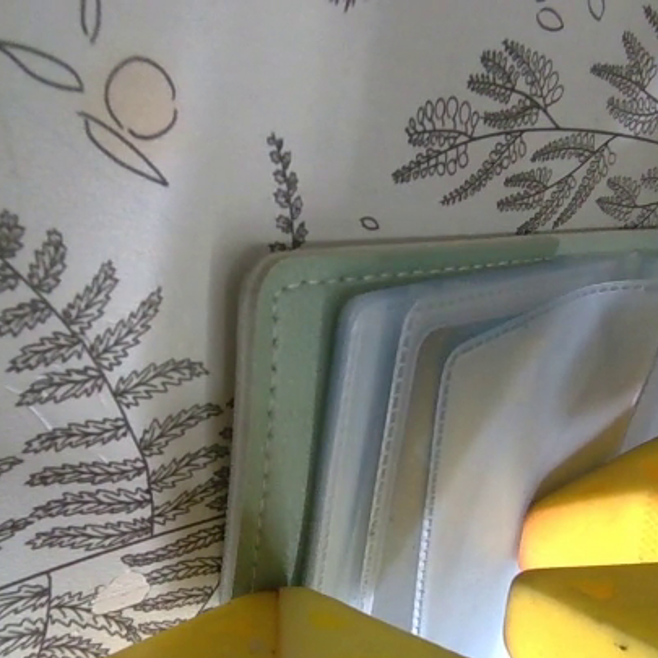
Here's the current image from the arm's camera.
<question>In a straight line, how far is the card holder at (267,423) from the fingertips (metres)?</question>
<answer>0.033 metres</answer>
